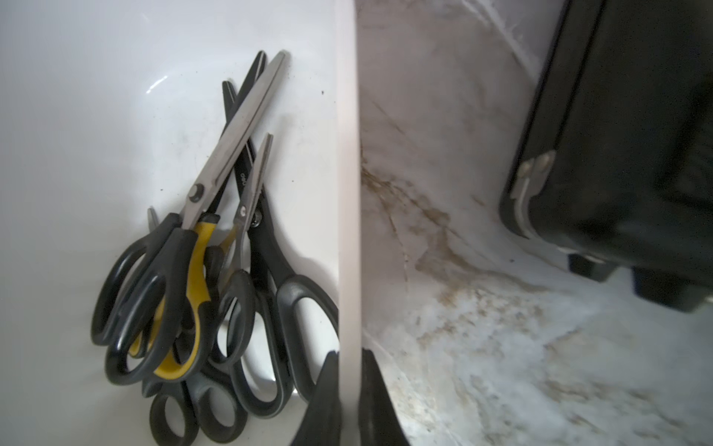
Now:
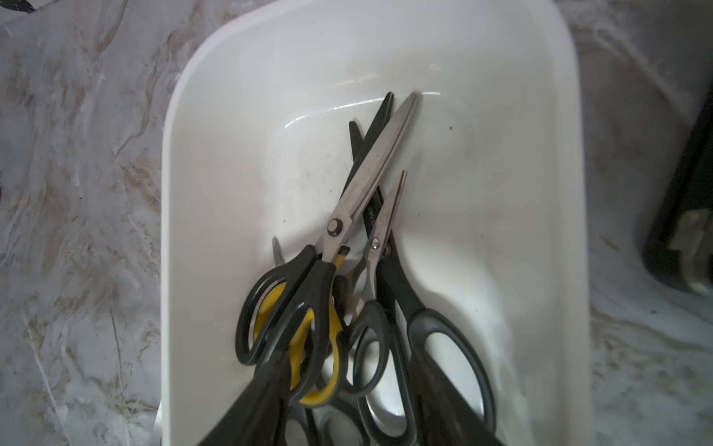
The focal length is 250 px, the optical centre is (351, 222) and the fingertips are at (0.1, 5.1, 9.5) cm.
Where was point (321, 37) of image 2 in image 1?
out of view
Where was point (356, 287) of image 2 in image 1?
[229, 256]
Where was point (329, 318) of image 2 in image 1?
[188, 289]
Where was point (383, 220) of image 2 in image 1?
[251, 186]
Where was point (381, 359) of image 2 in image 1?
[246, 328]
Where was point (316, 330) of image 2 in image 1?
[171, 303]
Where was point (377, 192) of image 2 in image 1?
[249, 157]
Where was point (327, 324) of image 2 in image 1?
[184, 295]
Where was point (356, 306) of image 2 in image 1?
[226, 276]
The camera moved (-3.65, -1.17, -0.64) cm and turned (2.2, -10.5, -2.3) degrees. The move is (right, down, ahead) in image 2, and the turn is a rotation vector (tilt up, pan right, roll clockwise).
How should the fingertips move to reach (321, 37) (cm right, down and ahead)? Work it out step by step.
Same point in image 1: out of view, so can't triangulate
Depth by eye ≈ 12.8 cm
Right of the camera ≈ -1.5 cm
Down from the camera ≈ -8.8 cm
From the fingertips = (right, down, depth) − fingertips = (-1.5, -8.8, 12.8) − (0.1, 5.1, 9.5) = (-1.6, -13.9, 3.3) cm
If I closed now, would that point be between the fingertips? no
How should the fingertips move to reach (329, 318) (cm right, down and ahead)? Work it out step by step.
Same point in image 1: (188, 289)
Lens distortion: small
With the camera's turn undone = (188, 289) rotated by (-2.2, 10.5, 2.3) degrees = (243, 287)
Disparity in x = 243 − 329 = -86 px
Pixels from centre = 243 − 351 = -108 px
Depth = (focal length × move right − pixels from centre × move ahead) / disparity = (250 × (-3.65) − (-108) × (-0.64)) / (-86) = (-912.5 − 69.12) / (-86) = -981.62 / (-86) = 11.4 cm
Right of the camera ≈ -1.0 cm
Down from the camera ≈ 4.1 cm
From the fingertips = (right, down, depth) − fingertips = (-1.0, 4.1, 11.4) − (0.1, 5.1, 9.5) = (-1.1, -1.0, 1.9) cm
If I closed now, would that point be between the fingertips? no
